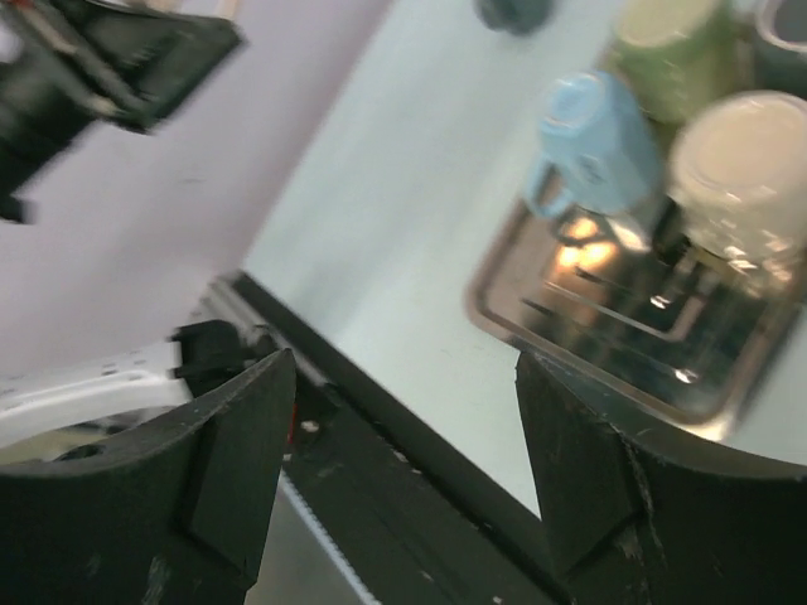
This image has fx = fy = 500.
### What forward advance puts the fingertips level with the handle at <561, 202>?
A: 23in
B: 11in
B

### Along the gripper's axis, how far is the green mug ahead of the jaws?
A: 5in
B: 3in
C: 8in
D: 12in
D

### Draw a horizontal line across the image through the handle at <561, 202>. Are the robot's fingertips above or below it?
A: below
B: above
A

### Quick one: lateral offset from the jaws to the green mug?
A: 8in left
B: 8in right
B

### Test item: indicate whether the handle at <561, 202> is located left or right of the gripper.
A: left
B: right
B

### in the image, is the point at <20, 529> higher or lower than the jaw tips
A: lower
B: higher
A

